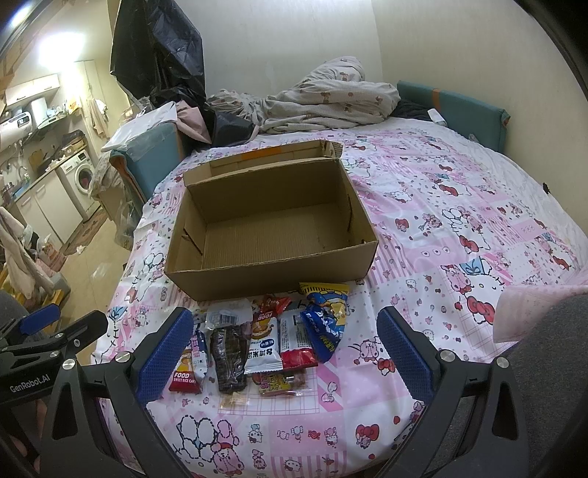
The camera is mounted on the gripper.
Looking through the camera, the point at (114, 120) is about 2169 millimeters away.
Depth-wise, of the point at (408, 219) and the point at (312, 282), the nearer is the point at (312, 282).
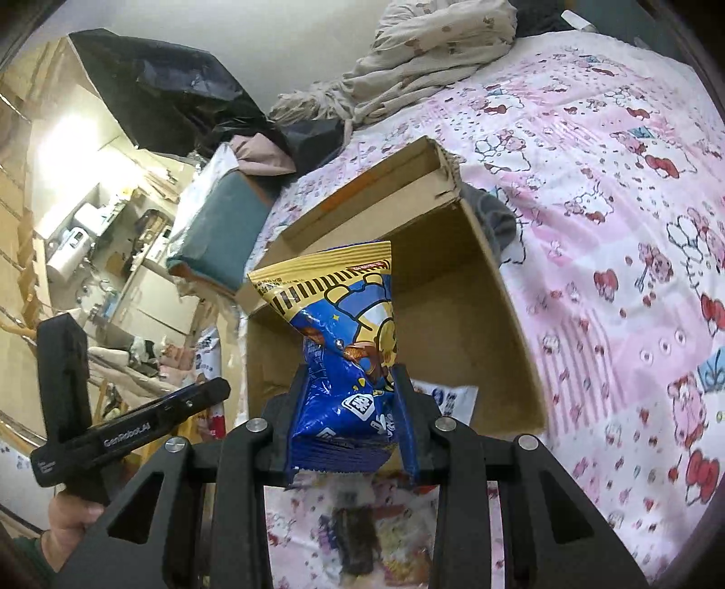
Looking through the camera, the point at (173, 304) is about 2391 millimeters away.
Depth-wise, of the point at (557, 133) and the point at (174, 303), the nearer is the point at (557, 133).
